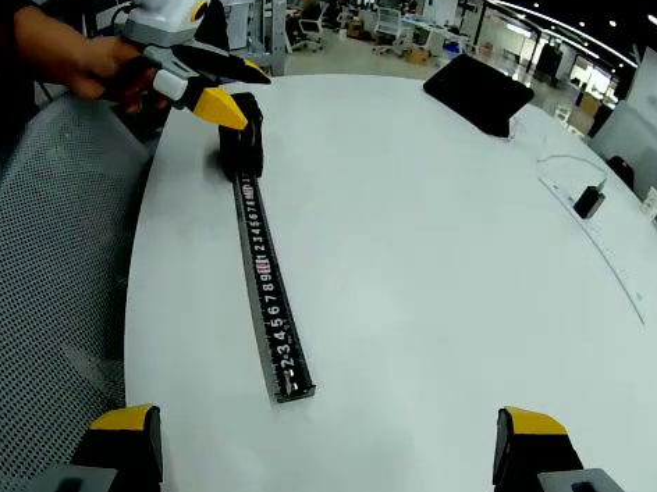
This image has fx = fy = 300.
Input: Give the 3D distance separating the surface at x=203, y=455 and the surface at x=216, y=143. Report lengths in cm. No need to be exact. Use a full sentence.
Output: Taking depth into account, the surface at x=203, y=455 and the surface at x=216, y=143 are 35 centimetres apart.
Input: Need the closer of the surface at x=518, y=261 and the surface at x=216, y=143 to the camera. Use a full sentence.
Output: Between the surface at x=518, y=261 and the surface at x=216, y=143, the one that comes first in depth is the surface at x=518, y=261.
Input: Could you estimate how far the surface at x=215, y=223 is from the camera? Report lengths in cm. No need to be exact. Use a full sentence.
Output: Seen from the camera, the surface at x=215, y=223 lies at a depth of 26 centimetres.
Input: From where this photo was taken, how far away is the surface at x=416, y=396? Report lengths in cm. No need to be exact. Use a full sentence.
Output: As far as I can tell, the surface at x=416, y=396 is 17 centimetres from the camera.
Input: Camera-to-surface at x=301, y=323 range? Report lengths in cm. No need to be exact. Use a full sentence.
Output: The distance from the camera to the surface at x=301, y=323 is 20 centimetres.
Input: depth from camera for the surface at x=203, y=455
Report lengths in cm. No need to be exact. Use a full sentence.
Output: The surface at x=203, y=455 is at a depth of 14 centimetres.
